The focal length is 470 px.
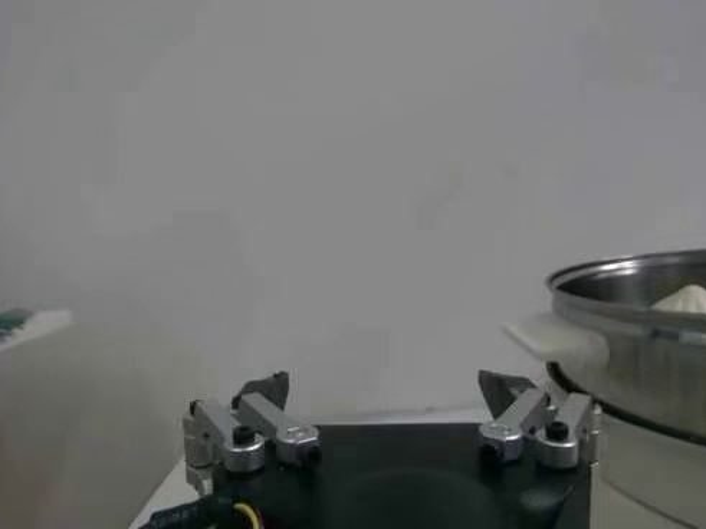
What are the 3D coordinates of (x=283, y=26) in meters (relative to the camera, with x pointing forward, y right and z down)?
(0.613, -0.090, -0.308)

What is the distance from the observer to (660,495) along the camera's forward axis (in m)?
0.275

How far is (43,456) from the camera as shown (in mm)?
709

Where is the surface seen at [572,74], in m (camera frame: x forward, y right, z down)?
(0.611, 0.288, -0.249)

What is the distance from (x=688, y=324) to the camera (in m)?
0.245

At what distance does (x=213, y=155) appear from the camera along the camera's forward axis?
0.639m

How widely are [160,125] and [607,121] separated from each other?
1.953ft

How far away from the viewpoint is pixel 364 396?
68.4 centimetres

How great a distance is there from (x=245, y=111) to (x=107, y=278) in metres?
0.303

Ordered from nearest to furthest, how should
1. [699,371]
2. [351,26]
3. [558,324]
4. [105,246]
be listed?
1. [699,371]
2. [558,324]
3. [351,26]
4. [105,246]

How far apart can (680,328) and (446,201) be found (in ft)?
1.351

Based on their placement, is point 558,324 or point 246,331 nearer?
point 558,324

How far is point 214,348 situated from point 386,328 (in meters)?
0.246

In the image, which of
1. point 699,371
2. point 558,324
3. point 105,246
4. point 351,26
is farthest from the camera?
point 105,246

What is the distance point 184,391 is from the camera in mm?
689

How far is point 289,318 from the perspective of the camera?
669mm

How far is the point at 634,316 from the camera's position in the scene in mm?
269

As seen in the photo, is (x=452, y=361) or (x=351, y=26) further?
(x=452, y=361)

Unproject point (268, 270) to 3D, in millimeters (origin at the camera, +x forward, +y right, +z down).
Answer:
(660, -118, 9)

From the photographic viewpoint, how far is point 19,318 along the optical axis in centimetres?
50.8

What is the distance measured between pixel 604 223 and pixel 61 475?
0.873 meters

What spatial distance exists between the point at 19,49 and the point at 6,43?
0.018 meters

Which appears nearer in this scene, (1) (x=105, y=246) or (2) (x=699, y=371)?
(2) (x=699, y=371)
